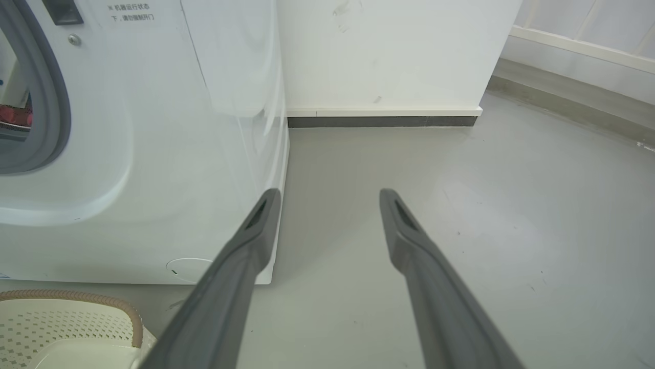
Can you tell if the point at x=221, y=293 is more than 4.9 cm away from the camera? yep
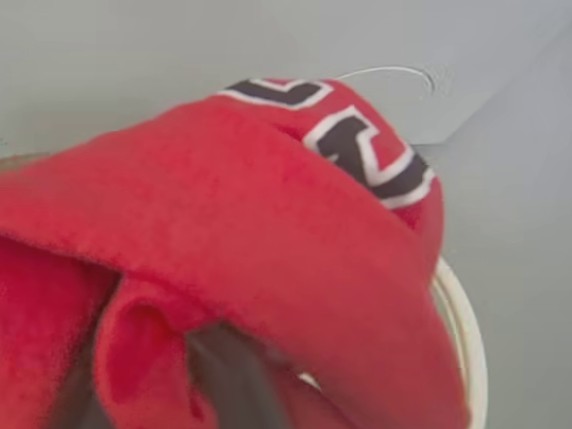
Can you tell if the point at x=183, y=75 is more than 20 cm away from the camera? yep
